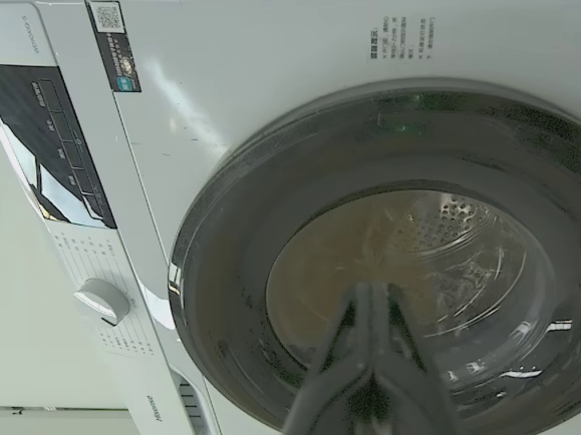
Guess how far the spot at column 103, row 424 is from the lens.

~173.8 cm

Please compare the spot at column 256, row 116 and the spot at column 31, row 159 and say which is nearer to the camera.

the spot at column 256, row 116

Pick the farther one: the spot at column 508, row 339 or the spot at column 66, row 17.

the spot at column 508, row 339

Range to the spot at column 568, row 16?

~34.2 cm

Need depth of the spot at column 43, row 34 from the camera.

~42.8 cm

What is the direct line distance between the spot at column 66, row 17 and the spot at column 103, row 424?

~164.8 cm

